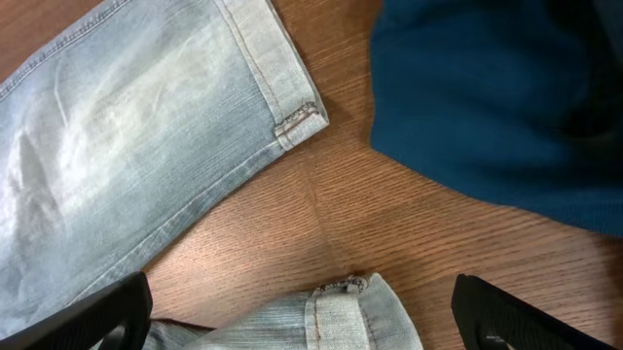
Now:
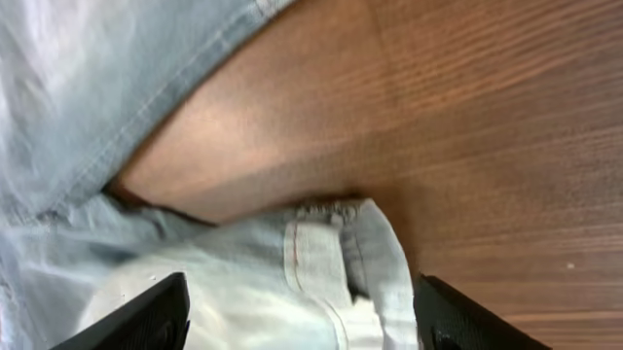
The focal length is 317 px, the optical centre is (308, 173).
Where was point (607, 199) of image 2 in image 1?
out of view
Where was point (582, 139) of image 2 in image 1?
hidden
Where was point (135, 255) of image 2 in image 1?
out of view
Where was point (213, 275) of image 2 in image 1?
out of view
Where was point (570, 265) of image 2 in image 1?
out of view
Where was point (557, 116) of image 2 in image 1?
hidden
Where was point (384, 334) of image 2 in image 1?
out of view
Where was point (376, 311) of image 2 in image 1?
out of view
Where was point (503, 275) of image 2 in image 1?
out of view
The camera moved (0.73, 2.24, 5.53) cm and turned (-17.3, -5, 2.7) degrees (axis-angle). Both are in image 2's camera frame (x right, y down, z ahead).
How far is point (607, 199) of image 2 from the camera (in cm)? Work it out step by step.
In image 1: out of view, so can't triangulate
Depth ≈ 14.0 cm
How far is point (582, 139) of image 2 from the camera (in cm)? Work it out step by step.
In image 1: hidden, so can't triangulate
Depth ≈ 13.8 cm
